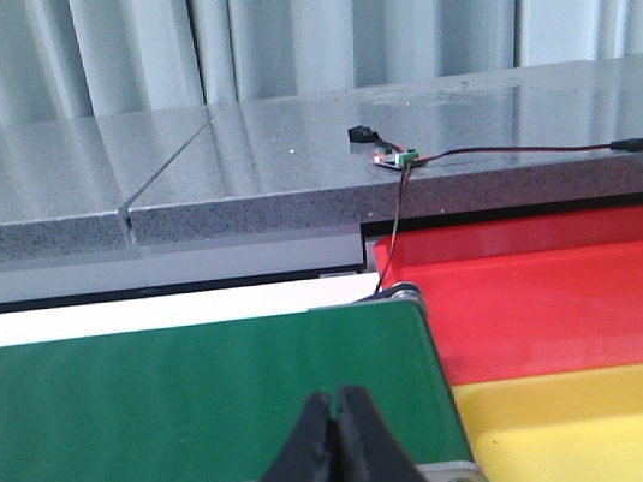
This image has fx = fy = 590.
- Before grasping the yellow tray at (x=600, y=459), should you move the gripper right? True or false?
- True.
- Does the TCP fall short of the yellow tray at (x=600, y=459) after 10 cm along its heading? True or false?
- True.
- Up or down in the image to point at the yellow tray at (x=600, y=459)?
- That's a move down.
